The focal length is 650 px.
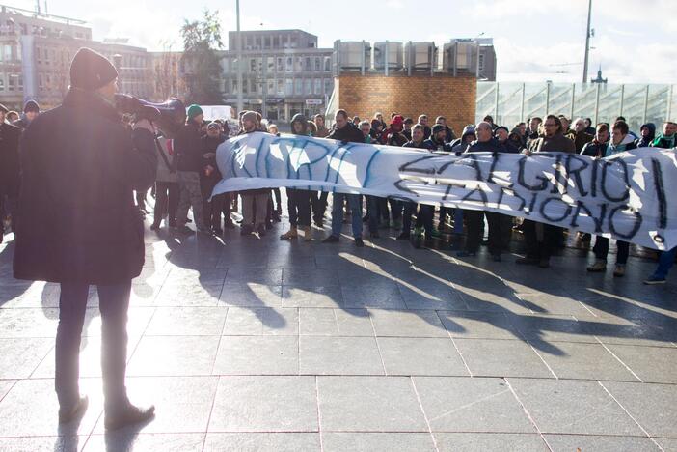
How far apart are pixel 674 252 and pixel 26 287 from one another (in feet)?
24.0

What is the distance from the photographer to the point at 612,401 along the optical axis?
436 centimetres

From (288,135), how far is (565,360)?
602 cm

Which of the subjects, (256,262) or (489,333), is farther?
(256,262)

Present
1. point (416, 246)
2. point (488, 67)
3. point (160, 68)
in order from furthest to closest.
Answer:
point (160, 68)
point (488, 67)
point (416, 246)

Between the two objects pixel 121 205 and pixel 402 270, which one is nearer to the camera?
pixel 121 205

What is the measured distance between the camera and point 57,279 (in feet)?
12.0

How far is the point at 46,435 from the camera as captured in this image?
12.3 feet

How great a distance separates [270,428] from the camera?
12.7ft

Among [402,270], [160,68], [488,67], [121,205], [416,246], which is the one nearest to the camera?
[121,205]

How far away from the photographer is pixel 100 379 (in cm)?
452

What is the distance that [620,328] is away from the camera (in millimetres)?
5926

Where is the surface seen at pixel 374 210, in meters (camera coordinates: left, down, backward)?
(-0.57, -0.25, -10.27)

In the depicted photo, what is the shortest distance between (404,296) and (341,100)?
1399 centimetres

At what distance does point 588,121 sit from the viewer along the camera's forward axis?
1335 centimetres

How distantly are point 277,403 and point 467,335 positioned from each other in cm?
207

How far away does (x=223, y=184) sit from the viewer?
9.82m

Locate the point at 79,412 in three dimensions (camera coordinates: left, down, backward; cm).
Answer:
(159, 114, -398)

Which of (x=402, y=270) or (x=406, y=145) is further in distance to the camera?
(x=406, y=145)

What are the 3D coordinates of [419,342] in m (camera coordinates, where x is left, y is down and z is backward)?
(-0.67, 0.96, -5.39)

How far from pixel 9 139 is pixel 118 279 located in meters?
6.97

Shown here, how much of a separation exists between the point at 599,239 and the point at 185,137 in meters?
6.16

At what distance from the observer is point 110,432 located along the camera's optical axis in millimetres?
3805
